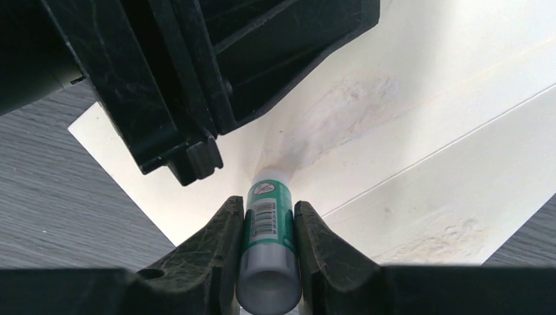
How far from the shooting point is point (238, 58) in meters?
0.106

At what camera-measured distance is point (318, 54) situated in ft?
0.400

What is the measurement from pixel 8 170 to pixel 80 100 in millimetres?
64

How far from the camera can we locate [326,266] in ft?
0.262

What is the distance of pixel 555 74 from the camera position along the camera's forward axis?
5.62 inches

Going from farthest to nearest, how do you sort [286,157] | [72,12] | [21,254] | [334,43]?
[21,254]
[286,157]
[334,43]
[72,12]

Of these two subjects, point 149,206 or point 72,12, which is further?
point 149,206

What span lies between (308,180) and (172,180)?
2.71 inches

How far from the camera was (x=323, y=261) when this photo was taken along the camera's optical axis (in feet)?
0.274

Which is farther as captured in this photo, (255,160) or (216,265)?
(255,160)

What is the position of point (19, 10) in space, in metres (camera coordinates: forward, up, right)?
(0.064, 0.026, -0.046)

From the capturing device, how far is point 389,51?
148 millimetres

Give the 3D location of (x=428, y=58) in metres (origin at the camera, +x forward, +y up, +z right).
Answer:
(0.147, 0.040, 0.061)

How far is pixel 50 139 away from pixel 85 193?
0.032m

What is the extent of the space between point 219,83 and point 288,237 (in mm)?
56

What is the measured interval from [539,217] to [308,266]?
135mm

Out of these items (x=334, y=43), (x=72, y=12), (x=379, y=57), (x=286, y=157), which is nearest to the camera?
(x=72, y=12)

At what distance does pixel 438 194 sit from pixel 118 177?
0.158m

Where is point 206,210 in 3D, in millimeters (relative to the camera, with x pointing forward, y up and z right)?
(186, -27, -37)

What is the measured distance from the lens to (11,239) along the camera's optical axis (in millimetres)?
211

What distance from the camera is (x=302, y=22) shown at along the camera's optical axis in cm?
11.5

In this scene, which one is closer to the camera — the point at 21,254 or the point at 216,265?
the point at 216,265

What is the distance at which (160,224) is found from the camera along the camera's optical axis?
0.633 ft
